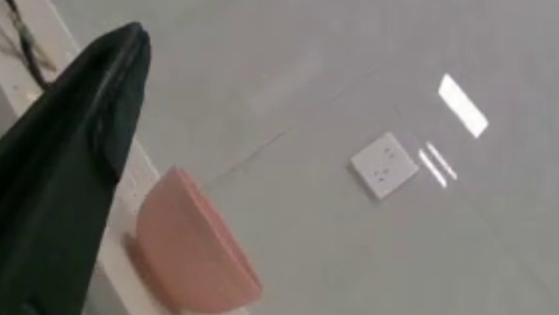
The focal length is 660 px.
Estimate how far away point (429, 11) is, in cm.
122.9
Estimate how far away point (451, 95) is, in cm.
116.4
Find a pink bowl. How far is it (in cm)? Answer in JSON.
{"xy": [185, 249], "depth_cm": 55.0}
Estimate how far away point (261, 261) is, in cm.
105.2
